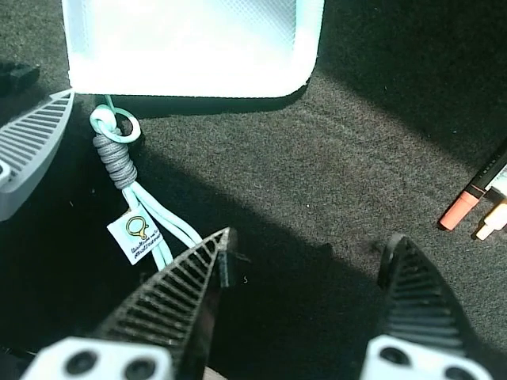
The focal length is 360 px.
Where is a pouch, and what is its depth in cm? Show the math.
Location: (190, 39)
Endpoints: (67, 49), (317, 49)
Size in the image = 317 − 67 = 250 px
Real size ≈ 13.8 cm
Distance from the camera = focal length × real size / size in the image = 360 × 13.8 / 250 = 19.9 cm
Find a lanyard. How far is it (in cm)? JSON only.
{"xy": [155, 234], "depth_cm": 23.8}
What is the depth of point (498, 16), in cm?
19.5
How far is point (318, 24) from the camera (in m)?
0.197
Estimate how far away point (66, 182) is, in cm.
22.7
